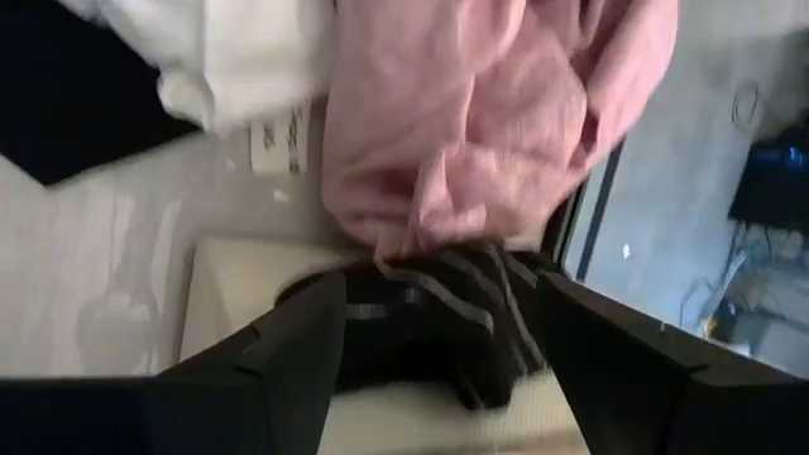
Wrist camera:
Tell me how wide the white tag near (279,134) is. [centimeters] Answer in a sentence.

The physical width of the white tag near (279,134) comes out to 3.3cm.

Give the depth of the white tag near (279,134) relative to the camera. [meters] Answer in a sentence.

Along the camera's viewing axis, the white tag near (279,134) is 0.255m out.

